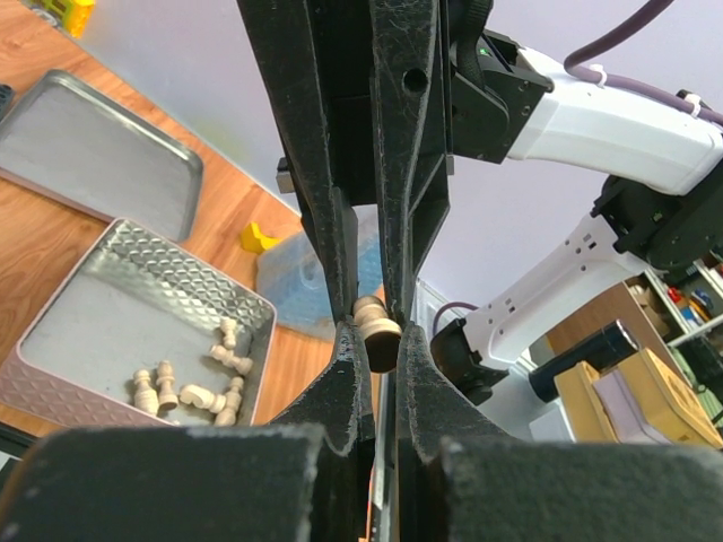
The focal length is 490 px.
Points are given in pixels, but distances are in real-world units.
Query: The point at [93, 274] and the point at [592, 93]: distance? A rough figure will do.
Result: 427 mm
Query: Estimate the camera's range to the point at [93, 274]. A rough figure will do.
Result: 444 mm
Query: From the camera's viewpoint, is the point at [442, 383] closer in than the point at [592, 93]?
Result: yes
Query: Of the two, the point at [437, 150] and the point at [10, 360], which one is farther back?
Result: the point at [10, 360]
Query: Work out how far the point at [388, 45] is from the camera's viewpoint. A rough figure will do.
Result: 157 mm
